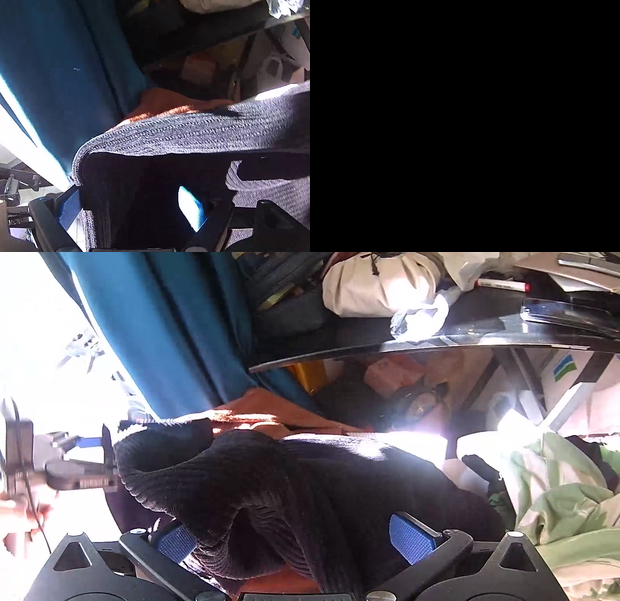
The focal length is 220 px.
Input: Compare the teal curtain seen at (36, 29) with pixel (189, 30): which one is closer to the camera?
Output: the teal curtain seen at (36, 29)
Input: Compare pixel (193, 69) with pixel (115, 40): which one is closer to the camera?
Output: pixel (115, 40)
Input: Compare pixel (9, 182) with pixel (34, 187): which one is closer to the camera?
Output: pixel (9, 182)
Input: the depth at pixel (179, 100)? I need it in centimeters. No need to be exact.
Output: roughly 42cm
Input: Tell me the distance from the viewpoint to pixel (139, 8). I need it in centimeters. No need to be exact.
Output: roughly 40cm
Input: Distance between the teal curtain seen at (36, 29) and pixel (34, 187) please
I need it in centimeters. No need to be exact.
Output: roughly 94cm
Input: Kindly provide the distance between pixel (139, 8) and pixel (9, 182). I need it in centimeters. No need to be exact.
Output: roughly 80cm
